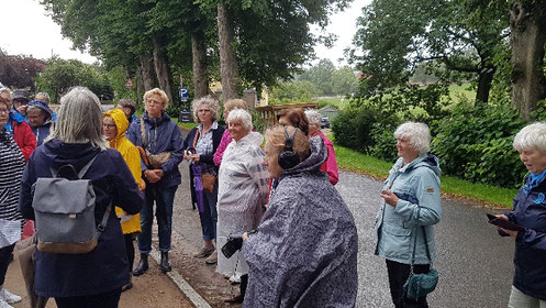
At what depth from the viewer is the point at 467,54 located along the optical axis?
21.3 metres

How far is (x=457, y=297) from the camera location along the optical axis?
529cm

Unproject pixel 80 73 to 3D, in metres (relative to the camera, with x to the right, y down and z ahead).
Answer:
(-19.95, -8.40, 52.49)

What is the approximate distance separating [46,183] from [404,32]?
2044cm

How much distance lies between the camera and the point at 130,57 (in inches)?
1208

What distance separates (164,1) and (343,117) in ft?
32.8

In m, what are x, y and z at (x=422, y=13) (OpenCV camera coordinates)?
(6.42, -6.01, 21.04)

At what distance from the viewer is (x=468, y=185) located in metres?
11.4

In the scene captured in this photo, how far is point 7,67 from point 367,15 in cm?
5349

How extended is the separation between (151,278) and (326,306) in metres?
3.66

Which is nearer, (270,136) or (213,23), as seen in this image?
(270,136)

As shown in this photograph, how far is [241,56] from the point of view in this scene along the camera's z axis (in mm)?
24599

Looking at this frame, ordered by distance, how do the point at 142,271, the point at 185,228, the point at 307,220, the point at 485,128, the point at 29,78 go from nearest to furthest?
the point at 307,220 < the point at 142,271 < the point at 185,228 < the point at 485,128 < the point at 29,78

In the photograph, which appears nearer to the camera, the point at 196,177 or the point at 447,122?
the point at 196,177

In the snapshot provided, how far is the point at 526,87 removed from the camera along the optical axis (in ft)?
39.0

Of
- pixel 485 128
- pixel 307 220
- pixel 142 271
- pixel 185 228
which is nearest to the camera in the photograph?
pixel 307 220

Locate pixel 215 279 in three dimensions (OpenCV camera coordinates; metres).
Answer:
(-0.65, 1.45, 5.77)

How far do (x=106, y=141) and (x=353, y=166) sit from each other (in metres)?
12.1

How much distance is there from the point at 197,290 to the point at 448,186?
7592 mm

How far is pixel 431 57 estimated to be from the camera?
2170cm

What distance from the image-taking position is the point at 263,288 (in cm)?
257

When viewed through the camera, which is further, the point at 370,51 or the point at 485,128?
the point at 370,51

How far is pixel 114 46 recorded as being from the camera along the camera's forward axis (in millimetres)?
28571
